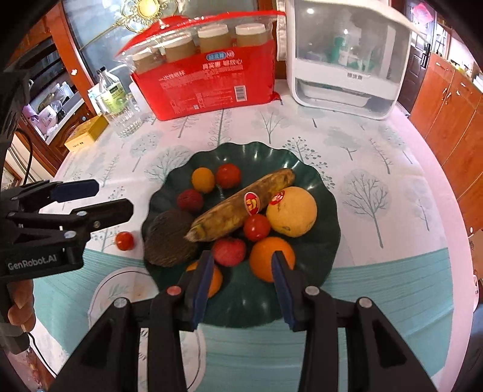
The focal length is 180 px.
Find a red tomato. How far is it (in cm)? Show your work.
Location: (257, 226)
Opposite edges: (244, 232), (269, 222)
Size in pixels = sqrt((269 - 244)^2 + (232 - 222)^2) = 27 px
Actual size ≈ 2.8 cm
Depth = focal length * actual size / size in pixels = 180 * 2.8 / 27 = 18.7 cm
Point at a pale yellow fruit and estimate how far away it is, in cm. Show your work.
Location: (292, 216)
Opposite edges: (275, 230), (311, 195)
Size in pixels = sqrt((311 - 275)^2 + (230 - 195)^2) = 50 px
Actual size ≈ 5.2 cm
Depth = focal length * actual size / size in pixels = 180 * 5.2 / 50 = 18.7 cm
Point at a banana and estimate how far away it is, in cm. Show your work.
Location: (227, 215)
Opposite edges: (233, 194), (246, 217)
Size in pixels = sqrt((246 - 233)^2 + (217 - 194)^2) = 26 px
Actual size ≈ 2.8 cm
Depth = focal length * actual size / size in pixels = 180 * 2.8 / 26 = 19.4 cm
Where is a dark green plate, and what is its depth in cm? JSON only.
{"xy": [245, 301], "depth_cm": 17.5}
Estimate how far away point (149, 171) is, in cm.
29.7
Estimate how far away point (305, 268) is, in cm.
17.5
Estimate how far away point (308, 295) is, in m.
0.07
